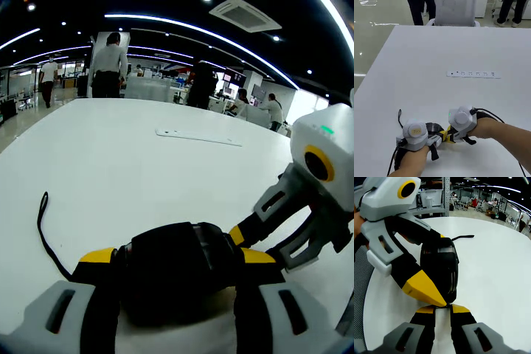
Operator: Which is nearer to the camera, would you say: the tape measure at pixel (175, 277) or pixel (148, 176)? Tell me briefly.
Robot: Looks like the tape measure at pixel (175, 277).
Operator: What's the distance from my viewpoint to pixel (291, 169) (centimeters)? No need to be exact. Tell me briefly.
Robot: It's roughly 12 cm from the lens.
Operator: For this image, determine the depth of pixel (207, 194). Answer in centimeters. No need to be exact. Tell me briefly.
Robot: Roughly 25 cm from the viewpoint.
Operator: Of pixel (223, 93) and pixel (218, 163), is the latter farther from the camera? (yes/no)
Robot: no
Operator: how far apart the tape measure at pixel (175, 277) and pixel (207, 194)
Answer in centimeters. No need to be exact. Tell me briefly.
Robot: Approximately 19 cm.
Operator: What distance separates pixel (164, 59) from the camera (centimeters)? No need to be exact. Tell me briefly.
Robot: Looks like 505 cm.
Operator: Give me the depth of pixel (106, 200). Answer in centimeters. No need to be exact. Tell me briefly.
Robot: Its depth is about 19 cm.
